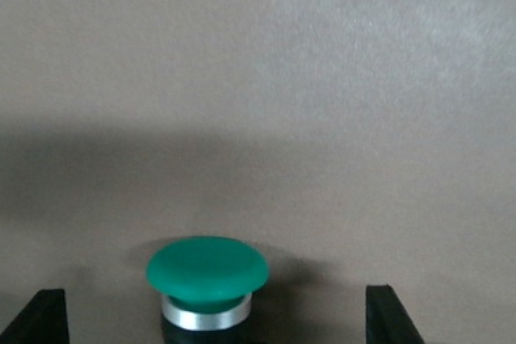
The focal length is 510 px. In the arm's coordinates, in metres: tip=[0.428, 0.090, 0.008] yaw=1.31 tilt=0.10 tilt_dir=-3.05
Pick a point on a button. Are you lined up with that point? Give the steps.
Button: at (208, 275)
Going straight down, the gripper lands at: (216, 297)
Error right in the picture ≈ -0.001 m
Error up in the picture ≈ 0.011 m
Picture right, in the arm's axes = (cos(yaw), sin(yaw)) = (cos(1.31), sin(1.31)) = (0.258, 0.966)
Picture up, in the arm's axes = (-sin(yaw), cos(yaw)) = (-0.966, 0.258)
Move = error right * picture right + error up * picture up = -0.001 * (0.258, 0.966) + 0.011 * (-0.966, 0.258) = (-0.011, 0.002) m
Target = tip + move = (0.428, 0.090) + (-0.011, 0.002) = (0.417, 0.092) m
Distance to move = sqrt((-0.011)^2 + 0.002^2) = 0.011 m
Lined up (within 0.02 m)? 0.011 < 0.02, so yes
